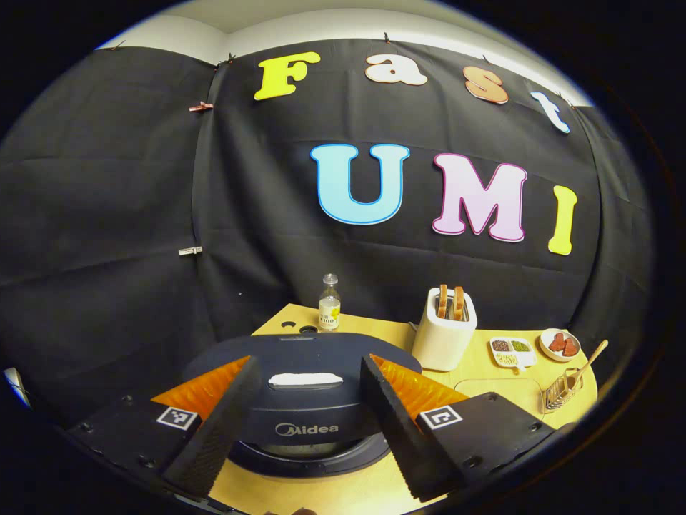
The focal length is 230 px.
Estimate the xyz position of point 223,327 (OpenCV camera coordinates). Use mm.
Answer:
(-508, 348, 845)

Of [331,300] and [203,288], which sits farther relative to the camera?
[203,288]

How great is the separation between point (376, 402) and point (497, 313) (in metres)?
0.82

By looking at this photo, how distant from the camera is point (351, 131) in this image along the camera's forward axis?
697 millimetres

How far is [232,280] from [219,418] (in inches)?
34.15

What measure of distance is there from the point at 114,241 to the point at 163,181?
1.045 ft

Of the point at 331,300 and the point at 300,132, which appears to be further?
the point at 300,132

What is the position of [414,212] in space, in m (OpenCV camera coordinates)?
(0.233, -0.163, 0.705)

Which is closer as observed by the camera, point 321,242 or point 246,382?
point 246,382

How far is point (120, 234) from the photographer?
462mm

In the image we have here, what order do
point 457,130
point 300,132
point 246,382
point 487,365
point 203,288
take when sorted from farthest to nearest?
point 203,288, point 300,132, point 457,130, point 487,365, point 246,382

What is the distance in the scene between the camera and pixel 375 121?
673 mm

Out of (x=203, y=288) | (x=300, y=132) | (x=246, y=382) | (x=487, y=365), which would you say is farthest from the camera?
(x=203, y=288)

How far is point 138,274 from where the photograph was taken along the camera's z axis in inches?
21.39

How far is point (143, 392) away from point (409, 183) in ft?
4.33

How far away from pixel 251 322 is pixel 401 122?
106.7 centimetres

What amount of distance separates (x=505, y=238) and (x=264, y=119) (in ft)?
3.45

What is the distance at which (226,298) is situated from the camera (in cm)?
84.1

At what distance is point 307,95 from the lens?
0.69 metres

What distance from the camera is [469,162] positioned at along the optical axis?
0.63 m

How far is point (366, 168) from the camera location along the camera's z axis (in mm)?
713

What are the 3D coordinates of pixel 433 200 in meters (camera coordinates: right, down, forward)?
(0.299, -0.208, 0.686)

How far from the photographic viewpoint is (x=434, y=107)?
60.9cm
